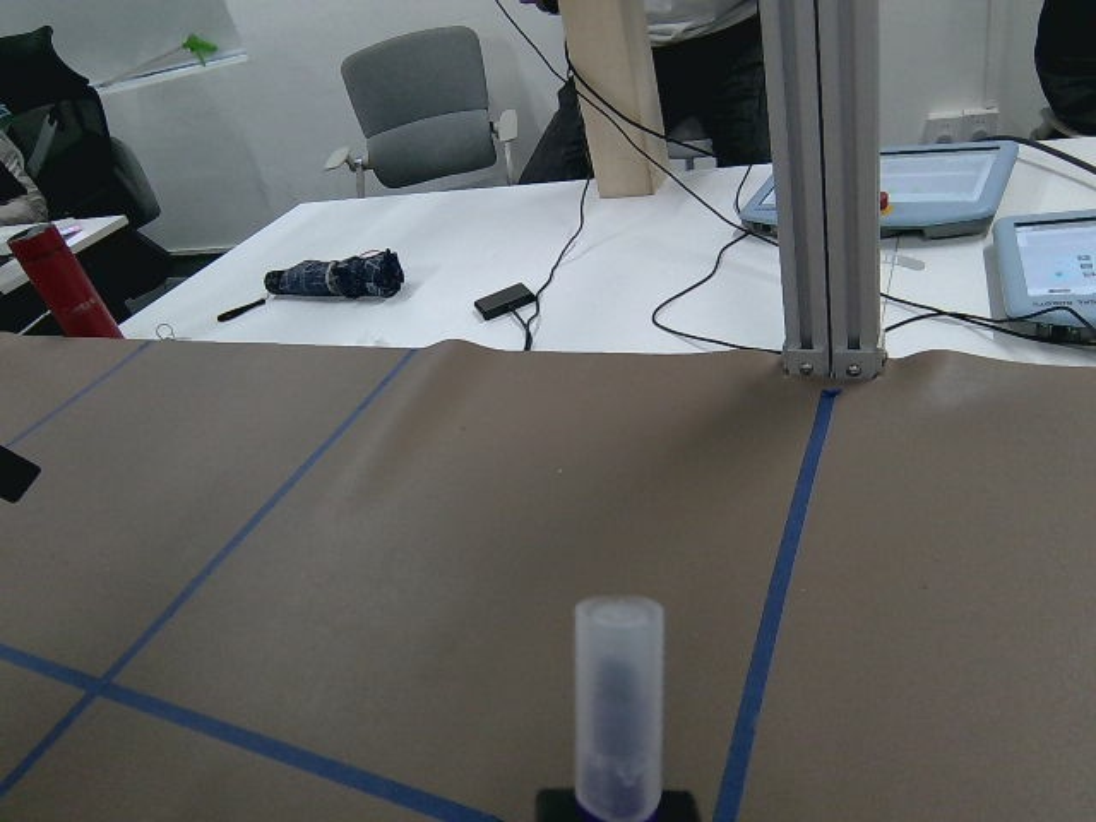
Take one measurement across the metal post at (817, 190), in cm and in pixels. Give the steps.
Real span ≈ 6.3 cm
Edge pixels: (775, 191), (879, 189)
Apparent span = √((879 − 775)² + (191 − 189)²) = 104 px
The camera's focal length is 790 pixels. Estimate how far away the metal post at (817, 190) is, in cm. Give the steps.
Depth = focal length × real span ÷ apparent span = 790 × 6.3 ÷ 104 = 47.9 cm
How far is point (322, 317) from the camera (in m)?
1.169
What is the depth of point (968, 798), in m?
0.334
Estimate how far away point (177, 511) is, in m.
0.658
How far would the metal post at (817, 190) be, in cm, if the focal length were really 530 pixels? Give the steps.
Depth = focal length × real span ÷ apparent span = 530 × 6.3 ÷ 104 = 32.1 cm
